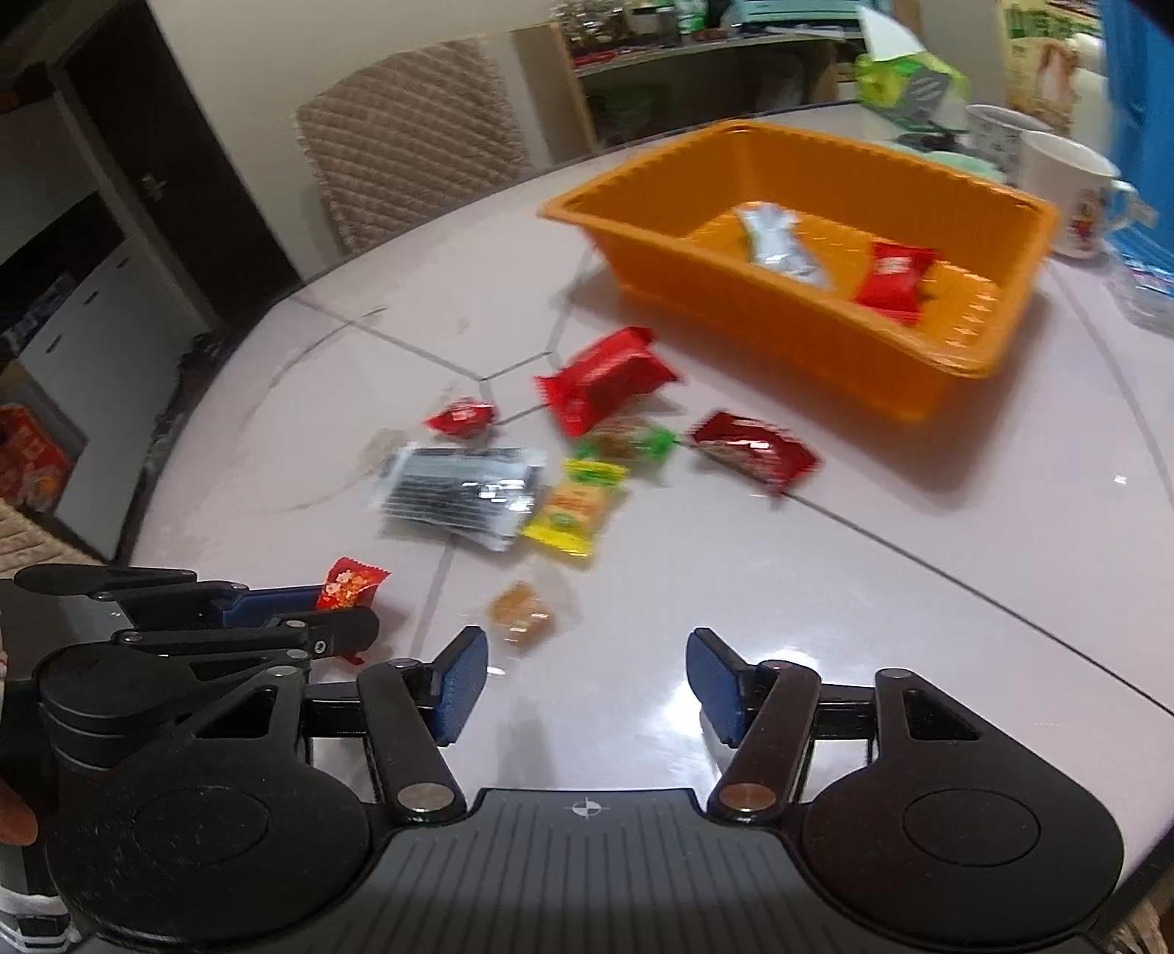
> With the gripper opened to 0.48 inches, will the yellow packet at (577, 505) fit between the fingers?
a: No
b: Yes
a
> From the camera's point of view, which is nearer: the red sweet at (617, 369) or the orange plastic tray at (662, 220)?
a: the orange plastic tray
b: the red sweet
b
